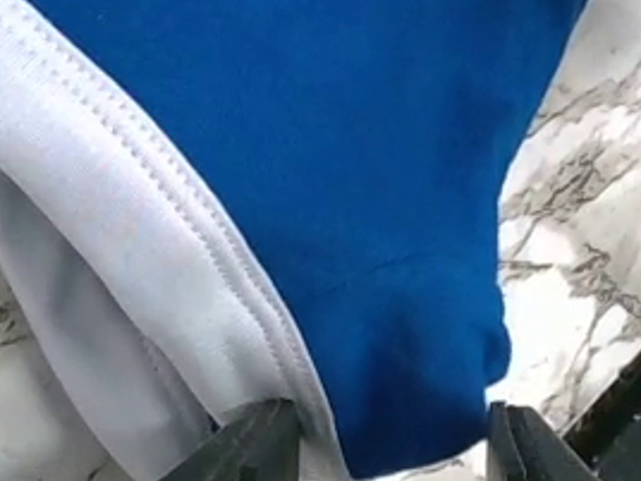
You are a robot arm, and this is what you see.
What depth does the camera see point (587, 475) at? Reply in plain English.
The depth is 103 millimeters.
how far point (5, 139) from point (49, 123)
Reply in plain English.
About 6 millimeters apart.
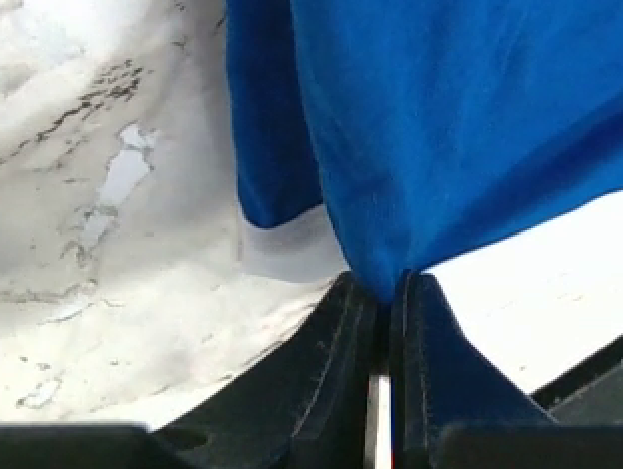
What depth does the camera see point (407, 69) at? Reply in plain English.
The depth is 131 millimeters.
how far point (25, 187) from point (293, 243)
Reply in plain English.
About 54 millimeters apart.
